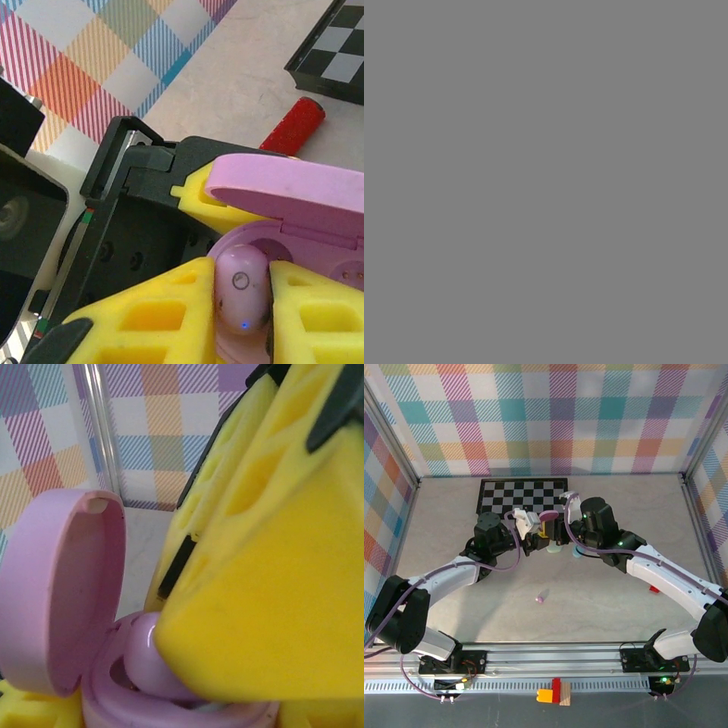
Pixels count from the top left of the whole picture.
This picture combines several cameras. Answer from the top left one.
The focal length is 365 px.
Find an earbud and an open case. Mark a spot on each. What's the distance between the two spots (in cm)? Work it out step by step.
Earbud: at (242, 291), depth ~ 8.1 cm
Open case: at (334, 202), depth ~ 7.0 cm
Offset in the image plane ~ 2.8 cm
Depth offset = 8.1 - 7.0 = 1.1 cm
Straight-line distance = sqrt(offset in the image plane**2 + depth offset**2) = sqrt(2.8**2 + 1.1**2) = 3.0 cm
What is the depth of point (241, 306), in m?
0.080
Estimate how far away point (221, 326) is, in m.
0.091
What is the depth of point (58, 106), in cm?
62.4
